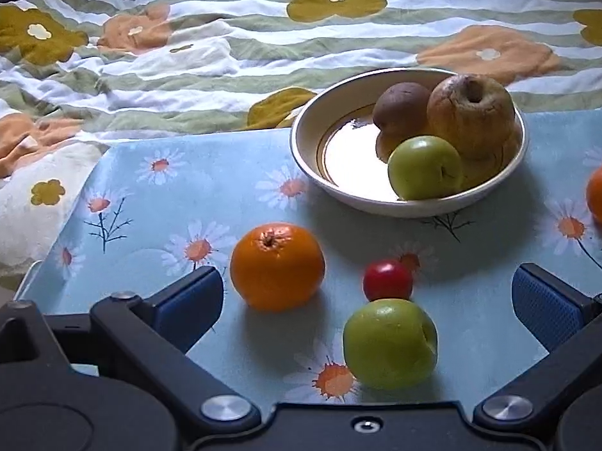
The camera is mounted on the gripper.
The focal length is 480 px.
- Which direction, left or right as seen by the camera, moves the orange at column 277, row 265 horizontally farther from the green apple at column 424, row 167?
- left
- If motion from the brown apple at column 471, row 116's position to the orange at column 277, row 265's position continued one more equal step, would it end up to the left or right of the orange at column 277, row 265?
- left
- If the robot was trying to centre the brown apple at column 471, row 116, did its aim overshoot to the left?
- yes
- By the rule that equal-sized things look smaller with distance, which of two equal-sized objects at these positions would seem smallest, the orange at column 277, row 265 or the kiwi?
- the kiwi
